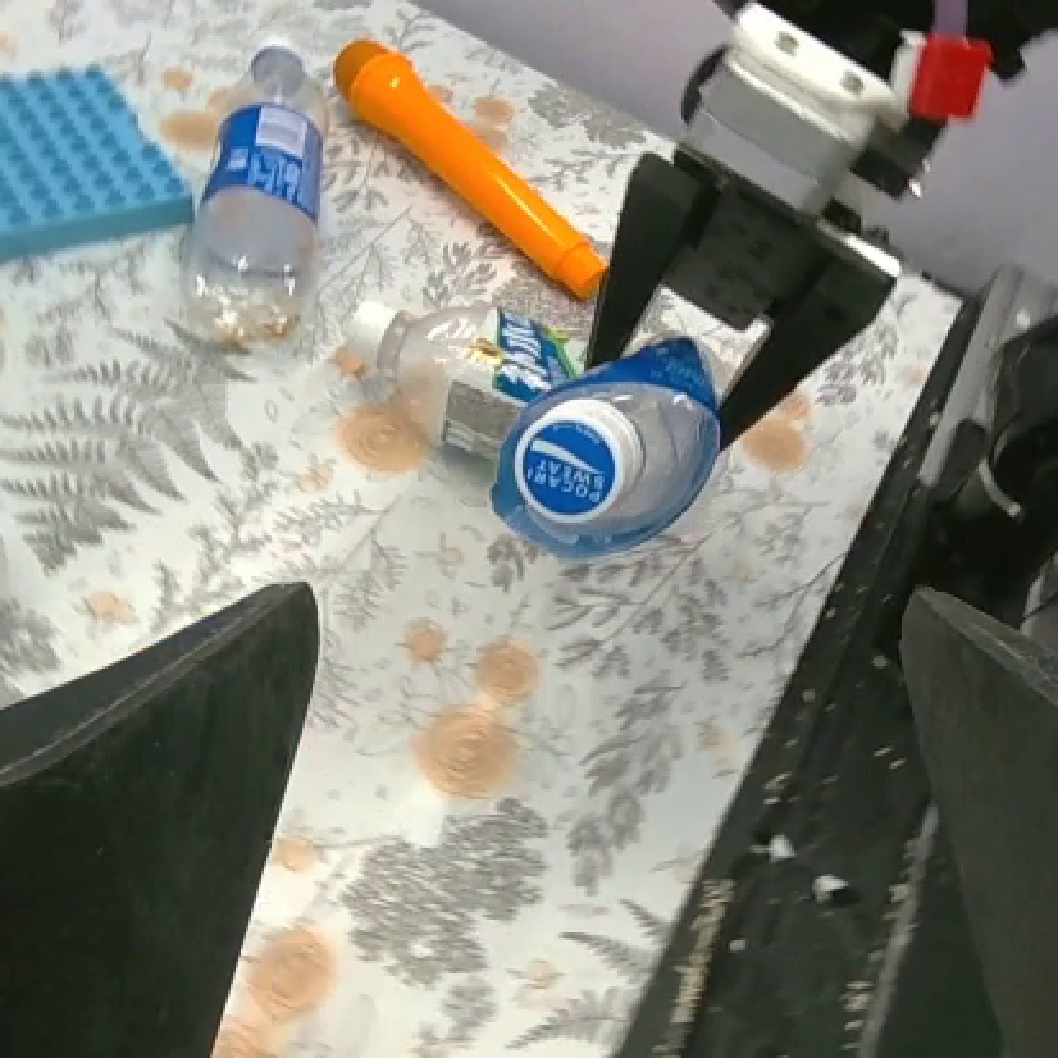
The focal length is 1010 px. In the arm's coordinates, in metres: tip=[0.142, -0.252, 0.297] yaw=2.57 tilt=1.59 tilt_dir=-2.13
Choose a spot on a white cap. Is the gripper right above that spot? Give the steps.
White cap: at (552, 500)
Spot straight below the gripper: (401, 1040)
Offset right in the picture ~ 0.004 m
Offset up in the picture ~ 0.085 m
Picture right, in the arm's axes = (cos(yaw), sin(yaw)) = (cos(2.57), sin(2.57)) = (-0.841, 0.541)
Picture up, in the arm's axes = (-sin(yaw), cos(yaw)) = (-0.541, -0.841)
Move = offset right * picture right + offset up * picture up = 0.004 * (-0.841, 0.541) + 0.085 * (-0.541, -0.841) = (-0.049, -0.069) m
Goal = tip + move = (0.142, -0.252) + (-0.049, -0.069) = (0.093, -0.321) m
Distance to move = sqrt((-0.049)**2 + (-0.069)**2) = 0.085 m
Lined up (within 0.02 m)? 0.085 >= 0.02, so no
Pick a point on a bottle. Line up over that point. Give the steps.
Bottle: at (249, 257)
Spot straight below the gripper: (401, 1040)
Offset right in the picture ~ -0.132 m
Offset up in the picture ~ 0.330 m
Picture right, in the arm's axes = (cos(yaw), sin(yaw)) = (cos(2.57), sin(2.57)) = (-0.841, 0.541)
Picture up, in the arm's axes = (-sin(yaw), cos(yaw)) = (-0.541, -0.841)
Move = offset right * picture right + offset up * picture up = -0.132 * (-0.841, 0.541) + 0.330 * (-0.541, -0.841) = (-0.068, -0.349) m
Goal = tip + move = (0.142, -0.252) + (-0.068, -0.349) = (0.074, -0.601) m
Distance to move = sqrt((-0.068)**2 + (-0.349)**2) = 0.356 m
Lined up to begin with (within 0.02 m)? 0.356 >= 0.02, so no
